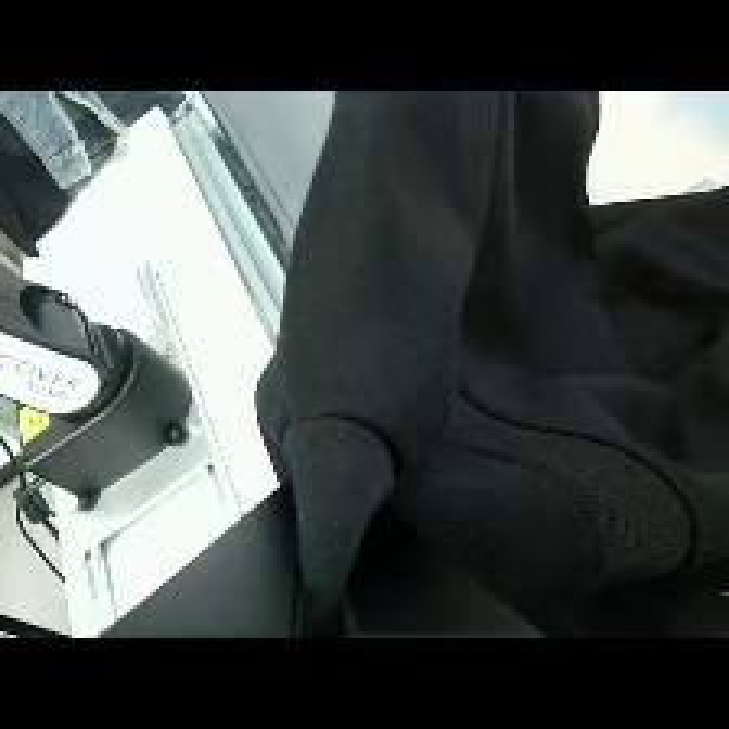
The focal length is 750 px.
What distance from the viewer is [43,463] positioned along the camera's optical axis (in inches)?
25.07

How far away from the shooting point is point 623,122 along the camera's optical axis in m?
0.586

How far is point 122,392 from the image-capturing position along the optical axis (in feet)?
2.051

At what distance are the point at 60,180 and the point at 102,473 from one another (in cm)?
54.2

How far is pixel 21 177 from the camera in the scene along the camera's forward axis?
1.032 m

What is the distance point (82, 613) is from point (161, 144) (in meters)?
0.656

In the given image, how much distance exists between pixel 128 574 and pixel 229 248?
0.355 metres

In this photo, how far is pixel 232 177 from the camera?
2.846 feet

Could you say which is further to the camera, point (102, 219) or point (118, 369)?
point (102, 219)

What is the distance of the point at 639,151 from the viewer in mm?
565

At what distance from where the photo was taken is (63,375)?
0.582 meters

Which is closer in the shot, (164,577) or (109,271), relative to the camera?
(164,577)

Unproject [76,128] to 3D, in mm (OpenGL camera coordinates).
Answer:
(-344, 396, -1074)

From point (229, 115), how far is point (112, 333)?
43.8 centimetres

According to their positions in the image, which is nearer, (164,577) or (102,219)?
(164,577)

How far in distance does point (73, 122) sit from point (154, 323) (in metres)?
0.453

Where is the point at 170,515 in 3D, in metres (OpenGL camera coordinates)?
(-0.124, -0.095, -0.635)

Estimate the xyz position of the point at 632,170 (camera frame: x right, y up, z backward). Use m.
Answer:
(0.237, 0.175, -0.560)

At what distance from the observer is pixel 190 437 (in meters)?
0.664

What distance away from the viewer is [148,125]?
1.074 meters

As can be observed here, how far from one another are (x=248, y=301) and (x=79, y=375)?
198 millimetres
